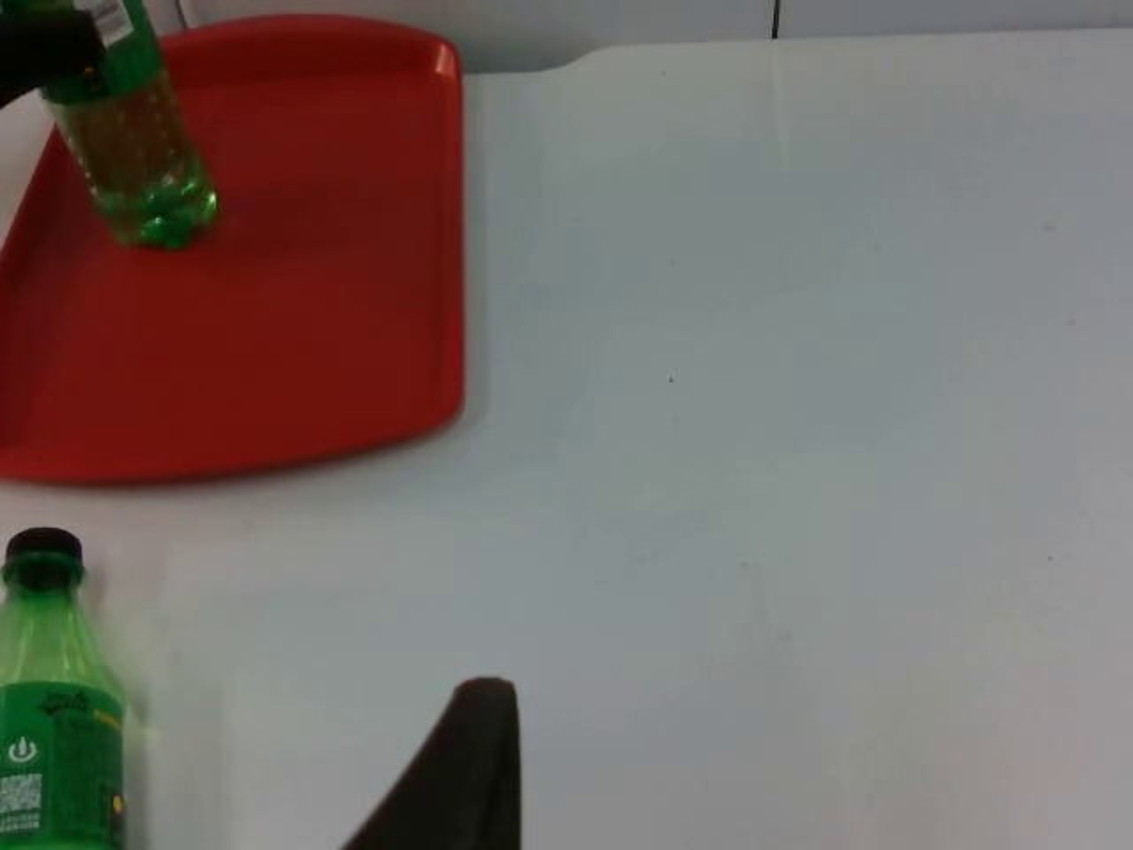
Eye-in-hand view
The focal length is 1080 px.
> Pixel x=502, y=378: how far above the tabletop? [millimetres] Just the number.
0
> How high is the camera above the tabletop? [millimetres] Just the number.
386
